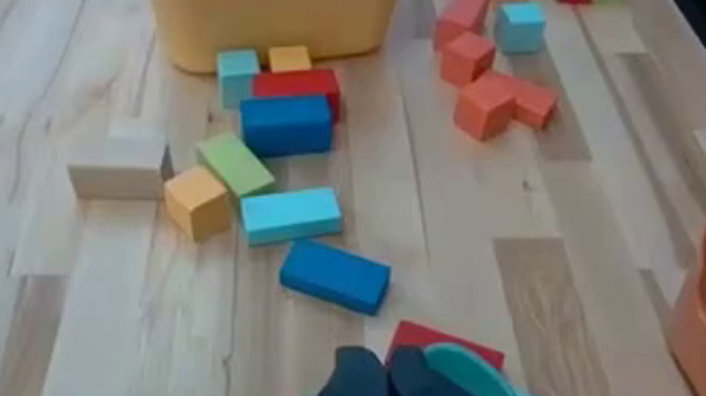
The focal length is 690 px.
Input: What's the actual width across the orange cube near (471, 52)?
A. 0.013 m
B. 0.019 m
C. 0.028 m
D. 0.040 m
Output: D
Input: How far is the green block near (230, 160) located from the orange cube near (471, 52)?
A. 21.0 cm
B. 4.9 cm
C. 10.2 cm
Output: A
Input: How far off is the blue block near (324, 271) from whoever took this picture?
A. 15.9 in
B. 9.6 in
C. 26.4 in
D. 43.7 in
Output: A
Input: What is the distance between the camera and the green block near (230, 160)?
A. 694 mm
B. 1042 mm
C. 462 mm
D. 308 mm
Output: C
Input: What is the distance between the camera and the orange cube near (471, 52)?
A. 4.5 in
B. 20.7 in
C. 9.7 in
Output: B
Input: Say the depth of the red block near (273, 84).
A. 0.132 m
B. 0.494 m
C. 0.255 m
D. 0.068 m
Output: B
